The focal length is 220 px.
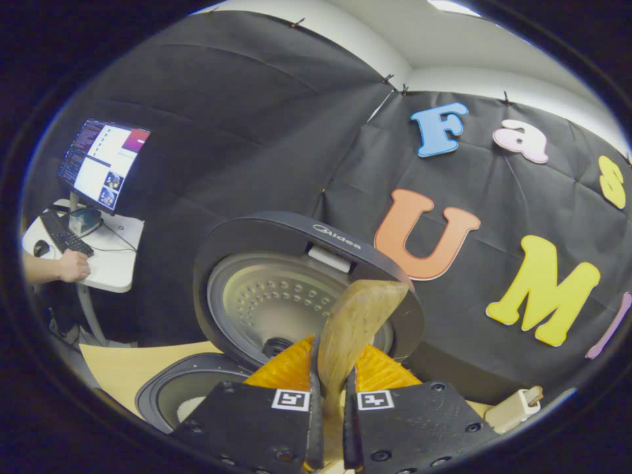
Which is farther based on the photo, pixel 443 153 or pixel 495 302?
pixel 443 153

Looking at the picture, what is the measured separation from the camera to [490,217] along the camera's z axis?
1.685 feet

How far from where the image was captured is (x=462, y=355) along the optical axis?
42.7 cm

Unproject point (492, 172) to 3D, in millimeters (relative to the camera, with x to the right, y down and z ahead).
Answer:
(603, -279, 535)

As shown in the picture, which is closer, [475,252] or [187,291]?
[475,252]

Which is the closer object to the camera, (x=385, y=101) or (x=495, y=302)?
(x=495, y=302)

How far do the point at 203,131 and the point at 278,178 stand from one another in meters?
0.441

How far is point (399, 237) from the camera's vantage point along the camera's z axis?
695 mm

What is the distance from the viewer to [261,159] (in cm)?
83.0

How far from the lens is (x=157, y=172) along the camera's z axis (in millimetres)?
693

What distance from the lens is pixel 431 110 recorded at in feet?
2.488

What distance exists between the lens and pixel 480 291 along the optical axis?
0.472 m

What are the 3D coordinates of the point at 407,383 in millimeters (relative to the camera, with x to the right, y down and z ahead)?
(39, 71, 67)

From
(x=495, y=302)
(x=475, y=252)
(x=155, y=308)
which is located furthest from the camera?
(x=155, y=308)

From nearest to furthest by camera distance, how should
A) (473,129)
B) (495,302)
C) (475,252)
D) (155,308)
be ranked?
(495,302)
(475,252)
(473,129)
(155,308)

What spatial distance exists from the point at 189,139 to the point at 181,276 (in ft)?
2.284

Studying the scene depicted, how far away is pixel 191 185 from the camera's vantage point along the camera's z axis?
2.626ft

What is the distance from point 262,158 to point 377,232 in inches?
22.34

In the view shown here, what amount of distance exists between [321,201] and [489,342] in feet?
2.905

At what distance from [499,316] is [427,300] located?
0.800ft

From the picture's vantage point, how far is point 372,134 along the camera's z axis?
88.0 cm

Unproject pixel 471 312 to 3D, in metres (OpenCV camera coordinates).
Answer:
(0.444, 0.234, 0.467)

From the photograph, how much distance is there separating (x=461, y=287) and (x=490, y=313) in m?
0.135
